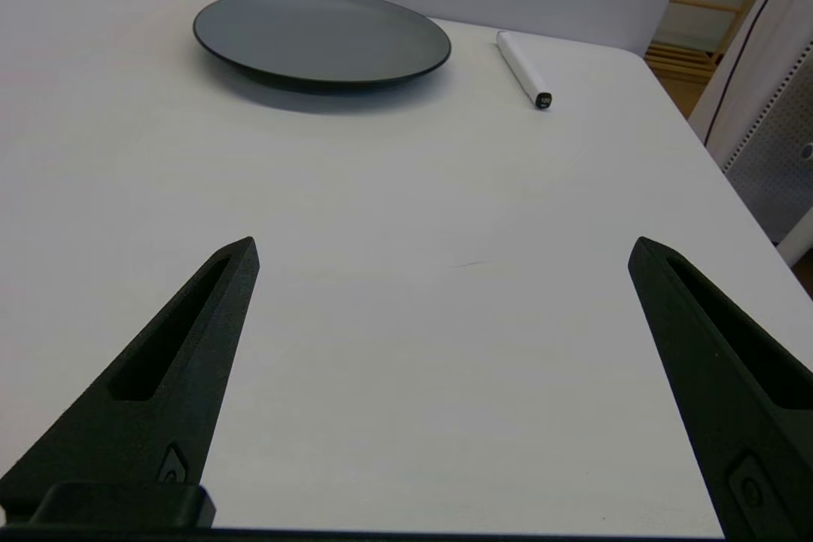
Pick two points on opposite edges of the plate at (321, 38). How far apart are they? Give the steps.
Physical size ≈ 21.7 cm
Edges: (199, 42), (450, 42)
Apparent size = 450 - 199 = 251 px
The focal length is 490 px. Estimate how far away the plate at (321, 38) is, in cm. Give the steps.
Depth = focal length × physical size / apparent size = 490 × 21.7 / 251 = 42.4 cm
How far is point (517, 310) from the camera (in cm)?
24.2
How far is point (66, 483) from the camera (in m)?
0.06
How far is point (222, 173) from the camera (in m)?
0.30
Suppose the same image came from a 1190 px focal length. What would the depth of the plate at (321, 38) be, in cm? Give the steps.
Depth = focal length × physical size / apparent size = 1190 × 21.7 / 251 = 102.9 cm
